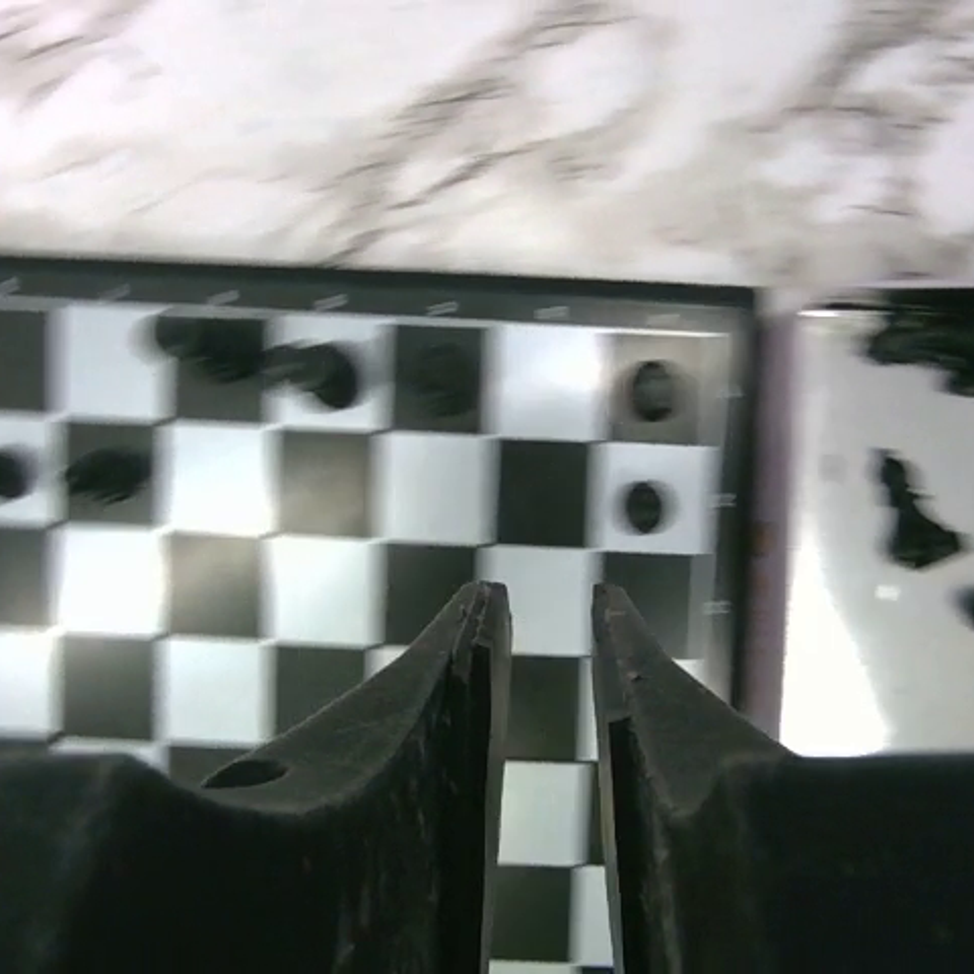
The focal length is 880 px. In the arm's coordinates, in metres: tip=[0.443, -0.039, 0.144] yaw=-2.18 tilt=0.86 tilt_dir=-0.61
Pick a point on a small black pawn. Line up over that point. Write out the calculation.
Small black pawn: at (313, 366)
Where the gripper would land: (561, 550)
Offset right in the picture: about -0.070 m
Offset up in the picture: about 0.053 m
Picture right, in the arm's axes = (cos(yaw), sin(yaw)) = (cos(-2.18), sin(-2.18)) = (-0.572, -0.820)
Picture up, in the arm's axes = (-sin(yaw), cos(yaw)) = (0.820, -0.572)
Move = offset right * picture right + offset up * picture up = -0.070 * (-0.572, -0.820) + 0.053 * (0.820, -0.572) = (0.083, 0.027) m
Target = tip + move = (0.443, -0.039) + (0.083, 0.027) = (0.526, -0.012) m
Length of the move = sqrt(0.083^2 + 0.027^2) = 0.087 m
Lined up to begin with (within 0.02 m)? 0.087 >= 0.02, so no
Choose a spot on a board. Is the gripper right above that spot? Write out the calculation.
Board: at (45, 619)
Where the gripper would land: (561, 550)
Offset right in the picture: about -0.153 m
Offset up in the picture: about -0.020 m
Picture right, in the arm's axes = (cos(yaw), sin(yaw)) = (cos(-2.18), sin(-2.18)) = (-0.572, -0.820)
Picture up, in the arm's axes = (-sin(yaw), cos(yaw)) = (0.820, -0.572)
Move = offset right * picture right + offset up * picture up = -0.153 * (-0.572, -0.820) + (-0.020) * (0.820, -0.572) = (0.071, 0.137) m
Target = tip + move = (0.443, -0.039) + (0.071, 0.137) = (0.514, 0.098) m
Length of the move = sqrt(0.071^2 + 0.137^2) = 0.154 m
Lined up (within 0.02 m)? 0.154 >= 0.02, so no
